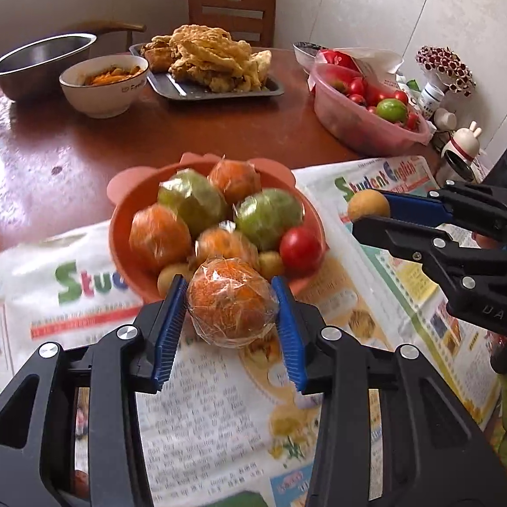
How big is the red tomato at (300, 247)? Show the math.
Physical span ≈ 3.5 cm
Edge pixels: (294, 226), (308, 275)
Span in pixels = √((308 − 294)² + (275 − 226)²) = 51 px
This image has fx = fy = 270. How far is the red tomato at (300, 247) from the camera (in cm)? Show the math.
Distance from the camera = focal length × physical span / span in pixels = 270 × 3.5 / 51 = 18.5 cm
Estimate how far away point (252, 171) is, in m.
0.207
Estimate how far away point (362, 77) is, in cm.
38.7
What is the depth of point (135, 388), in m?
0.065
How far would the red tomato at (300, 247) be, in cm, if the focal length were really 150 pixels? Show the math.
Distance from the camera = focal length × physical span / span in pixels = 150 × 3.5 / 51 = 10.3 cm
